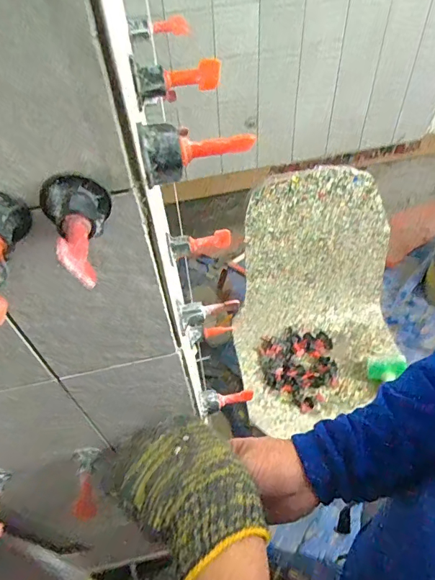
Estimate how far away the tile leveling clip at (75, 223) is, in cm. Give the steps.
Edge pixels: (84, 176), (84, 286)
Real size ~ 4.8 cm
Apparent size = 286 - 176 = 110 px
Focal length ~ 410 px
Depth = focal length * real size / apparent size = 410 * 4.8 / 110 = 17.9 cm
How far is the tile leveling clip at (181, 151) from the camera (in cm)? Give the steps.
Edge pixels: (142, 159), (256, 137)
Real size ~ 6.0 cm
Apparent size = sqrt((256 - 142)**2 + (159 - 137)**2) = 116 px
Depth = focal length * real size / apparent size = 410 * 6.0 / 116 = 21.2 cm
